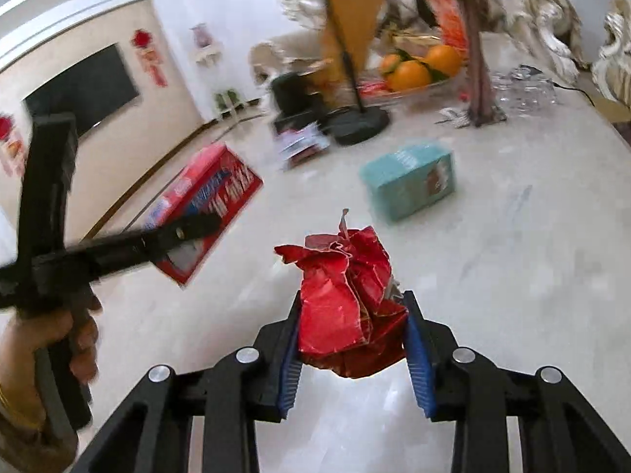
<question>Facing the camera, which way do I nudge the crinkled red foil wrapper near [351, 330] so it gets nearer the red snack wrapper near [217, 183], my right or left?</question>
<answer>right</answer>
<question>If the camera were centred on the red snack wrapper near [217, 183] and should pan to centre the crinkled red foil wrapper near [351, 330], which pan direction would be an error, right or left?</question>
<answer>left</answer>
